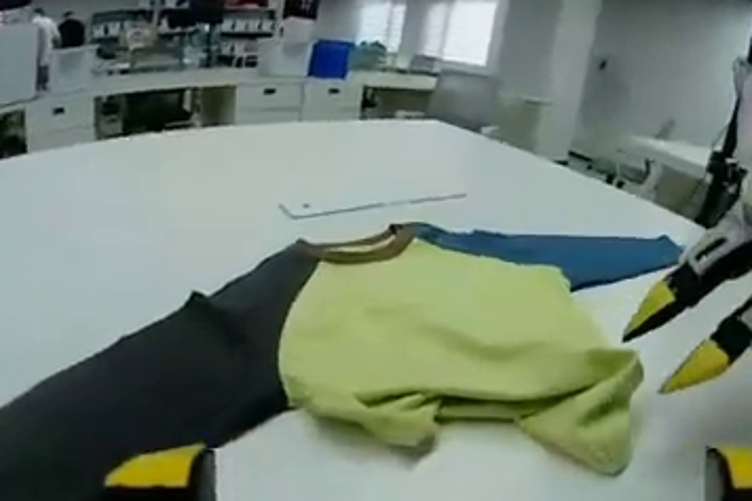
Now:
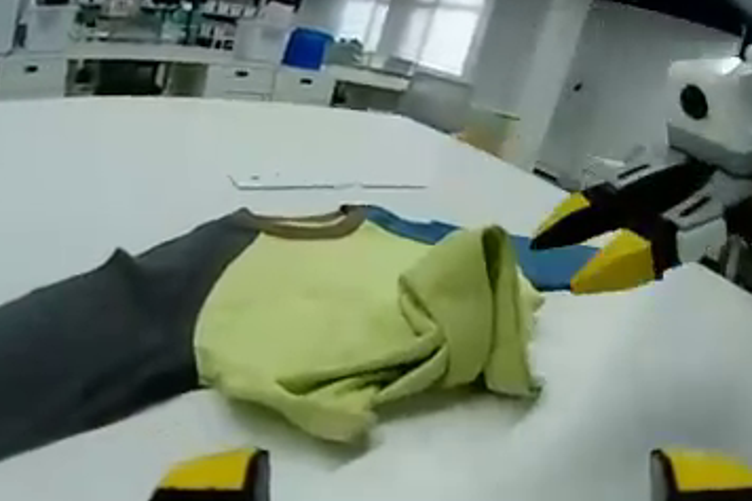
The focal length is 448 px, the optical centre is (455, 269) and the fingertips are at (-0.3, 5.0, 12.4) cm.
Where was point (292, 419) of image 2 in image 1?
[371, 430]
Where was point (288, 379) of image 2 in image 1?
[364, 394]
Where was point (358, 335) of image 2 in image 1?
[421, 347]
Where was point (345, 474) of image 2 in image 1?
[416, 476]
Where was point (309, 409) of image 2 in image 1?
[385, 419]
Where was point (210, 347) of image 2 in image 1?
[294, 373]
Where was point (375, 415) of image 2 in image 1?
[441, 421]
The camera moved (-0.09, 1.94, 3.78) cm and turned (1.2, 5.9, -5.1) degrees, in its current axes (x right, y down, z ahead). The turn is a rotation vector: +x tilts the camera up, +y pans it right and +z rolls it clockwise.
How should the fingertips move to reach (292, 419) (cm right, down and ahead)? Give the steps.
Match in image 1: (371, 430)
Lens distortion: too large to triangulate
Estimated depth ~ 20.3 cm
Right of the camera ~ -8.1 cm
Down from the camera ~ 7.5 cm
Offset = (right, down, depth) - fingertips = (-8.1, 7.5, 20.3) - (-0.3, 5.0, 12.4) = (-7.8, 2.5, 7.9) cm
Between the fingers? no
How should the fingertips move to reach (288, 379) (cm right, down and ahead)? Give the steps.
Match in image 1: (364, 394)
Lens distortion: too large to triangulate
Estimated depth ~ 22.3 cm
Right of the camera ~ -9.0 cm
Down from the camera ~ 5.9 cm
Offset = (right, down, depth) - fingertips = (-9.0, 5.9, 22.3) - (-0.3, 5.0, 12.4) = (-8.7, 0.9, 9.9) cm
Between the fingers? no
